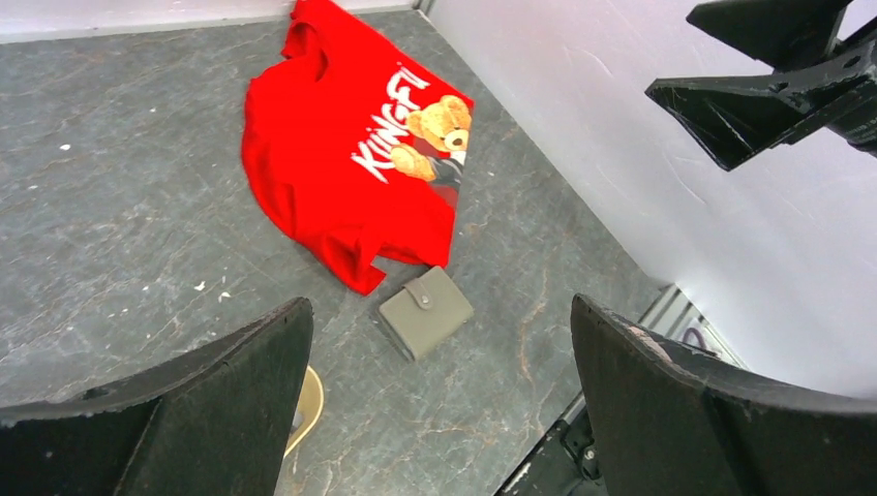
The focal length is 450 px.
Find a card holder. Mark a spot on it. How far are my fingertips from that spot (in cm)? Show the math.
Where the fingertips would meet: pixel (439, 305), depth ≈ 14.9 cm
Card holder: pixel (427, 310), depth ≈ 52.1 cm
Forward = object depth - fingertip depth = 52.1 - 14.9 = 37.2 cm
Right of the fingertips ≈ -1.9 cm
Down from the fingertips ≈ 5.2 cm
Straight-line distance = √(forward² + right² + down²) = √(37.2² + (-1.9)² + 5.2²) = 37.6 cm
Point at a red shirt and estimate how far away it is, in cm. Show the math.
Location: (333, 98)
Opposite edges: (252, 79), (453, 225)
Size in the image = √((453 - 252)² + (225 - 79)²) = 248 px
Physical size ≈ 32.3 cm
Depth = focal length × physical size / size in the image = 450 × 32.3 / 248 = 58.6 cm
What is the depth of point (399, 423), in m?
0.466
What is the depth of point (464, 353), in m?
0.539
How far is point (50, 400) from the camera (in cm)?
35.5
